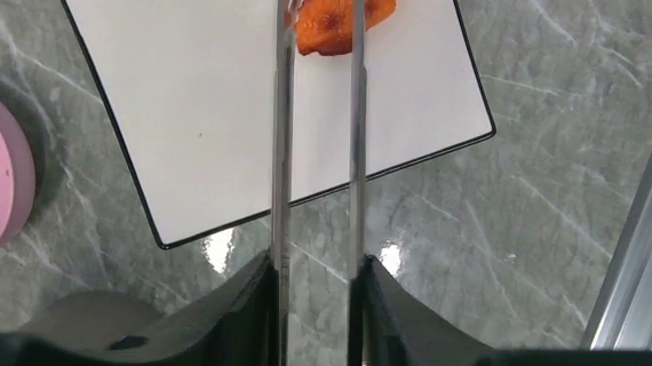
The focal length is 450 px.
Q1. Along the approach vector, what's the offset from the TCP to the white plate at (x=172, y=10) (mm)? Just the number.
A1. 169

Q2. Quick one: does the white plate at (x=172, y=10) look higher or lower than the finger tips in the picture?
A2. higher

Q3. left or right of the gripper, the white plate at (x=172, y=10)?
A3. left

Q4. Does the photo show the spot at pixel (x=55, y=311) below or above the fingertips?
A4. below

